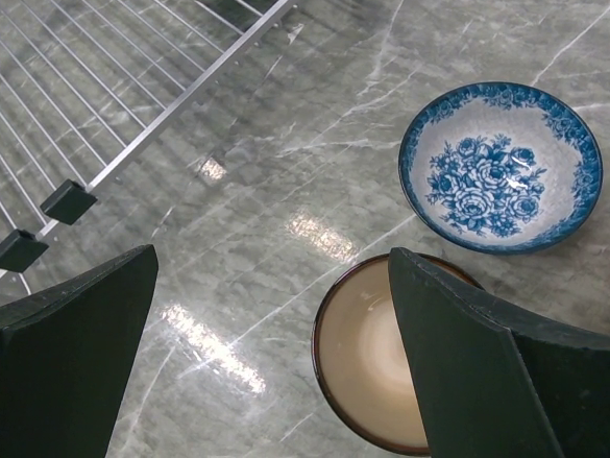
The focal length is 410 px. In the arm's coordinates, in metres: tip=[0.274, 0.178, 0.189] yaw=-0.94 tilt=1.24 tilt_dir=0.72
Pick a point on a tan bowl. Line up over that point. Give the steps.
Tan bowl: at (370, 394)
Where the gripper would land: (326, 298)
Gap right in the picture ≈ 0.021 m
Gap up in the picture ≈ -0.059 m
Picture right, in the arm's axes = (cos(yaw), sin(yaw)) = (cos(-0.94), sin(-0.94)) = (0.590, -0.808)
Picture up, in the arm's axes = (-sin(yaw), cos(yaw)) = (0.808, 0.590)
Move = gap right × picture right + gap up × picture up = 0.021 × (0.590, -0.808) + (-0.059) × (0.808, 0.590) = (-0.035, -0.052) m
New position = tip + move = (0.274, 0.178) + (-0.035, -0.052) = (0.239, 0.126) m
Distance to move = √((-0.035)² + (-0.052)²) = 0.063 m
Lined up to begin with (within 0.02 m)? 0.063 ≥ 0.02, so no
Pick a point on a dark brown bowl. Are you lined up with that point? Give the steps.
Dark brown bowl: at (361, 429)
Where the gripper would land: (326, 298)
Gap right in the picture ≈ 0.017 m
Gap up in the picture ≈ -0.075 m
Picture right, in the arm's axes = (cos(yaw), sin(yaw)) = (cos(-0.94), sin(-0.94)) = (0.590, -0.808)
Picture up, in the arm's axes = (-sin(yaw), cos(yaw)) = (0.808, 0.590)
Move = gap right × picture right + gap up × picture up = 0.017 × (0.590, -0.808) + (-0.075) × (0.808, 0.590) = (-0.051, -0.058) m
New position = tip + move = (0.274, 0.178) + (-0.051, -0.058) = (0.223, 0.120) m
Distance to move = √((-0.051)² + (-0.058)²) = 0.077 m
Lined up (within 0.02 m)? 0.077 ≥ 0.02, so no
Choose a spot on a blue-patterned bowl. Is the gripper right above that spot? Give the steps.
Blue-patterned bowl: at (502, 165)
Where the gripper would land: (326, 298)
Gap right in the picture ≈ 0.126 m
Gap up in the picture ≈ 0.098 m
Picture right, in the arm's axes = (cos(yaw), sin(yaw)) = (cos(-0.94), sin(-0.94)) = (0.590, -0.808)
Picture up, in the arm's axes = (-sin(yaw), cos(yaw)) = (0.808, 0.590)
Move = gap right × picture right + gap up × picture up = 0.126 × (0.590, -0.808) + 0.098 × (0.808, 0.590) = (0.154, -0.044) m
New position = tip + move = (0.274, 0.178) + (0.154, -0.044) = (0.428, 0.134) m
Distance to move = √(0.154² + (-0.044)²) = 0.160 m
Lined up (within 0.02 m)? 0.160 ≥ 0.02, so no
